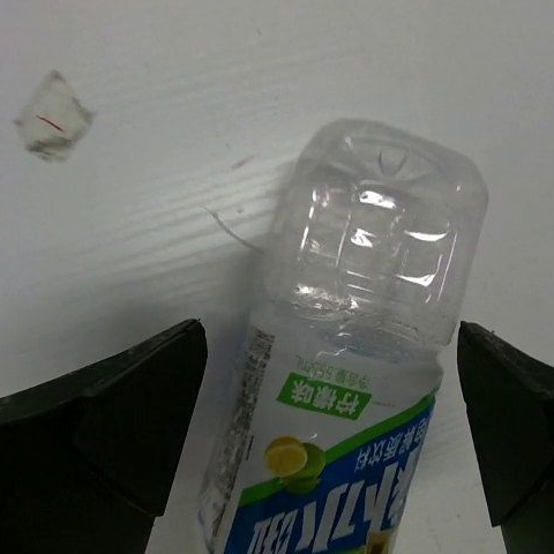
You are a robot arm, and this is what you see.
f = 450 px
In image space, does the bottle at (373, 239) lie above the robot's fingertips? yes
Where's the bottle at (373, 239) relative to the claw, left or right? right
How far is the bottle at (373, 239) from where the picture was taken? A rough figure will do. 0.20 meters
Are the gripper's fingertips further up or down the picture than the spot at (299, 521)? up
